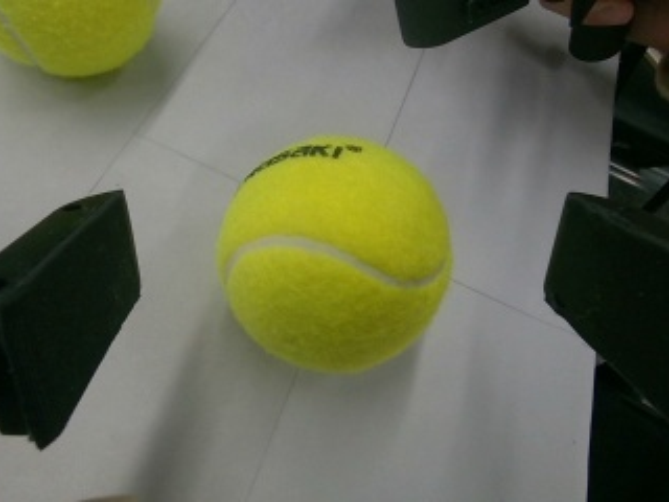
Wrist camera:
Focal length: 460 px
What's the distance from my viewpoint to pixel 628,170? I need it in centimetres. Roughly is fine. 119 centimeters
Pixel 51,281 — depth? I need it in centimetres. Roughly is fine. 6 centimeters
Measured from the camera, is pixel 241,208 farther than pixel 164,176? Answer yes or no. no
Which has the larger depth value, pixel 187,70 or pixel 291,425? pixel 187,70
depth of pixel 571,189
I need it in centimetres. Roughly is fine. 22 centimeters
